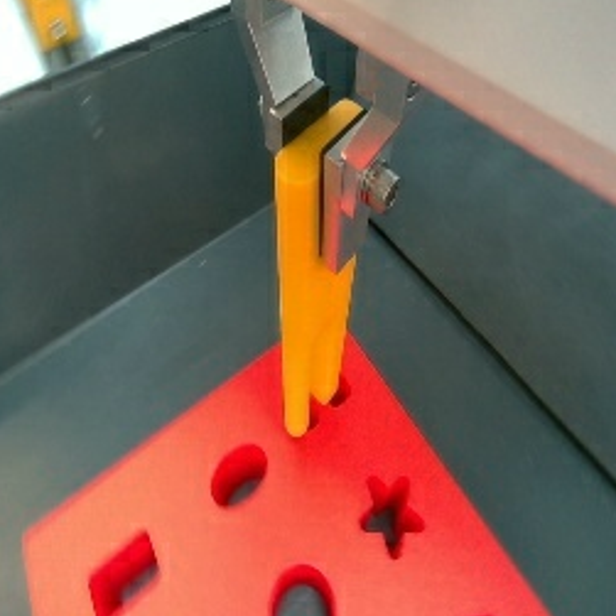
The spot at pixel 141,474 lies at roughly 23.8 cm from the camera.
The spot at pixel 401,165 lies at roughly 38.9 cm from the camera.
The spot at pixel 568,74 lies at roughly 6.0 cm from the camera.
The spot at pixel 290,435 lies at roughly 25.1 cm from the camera.
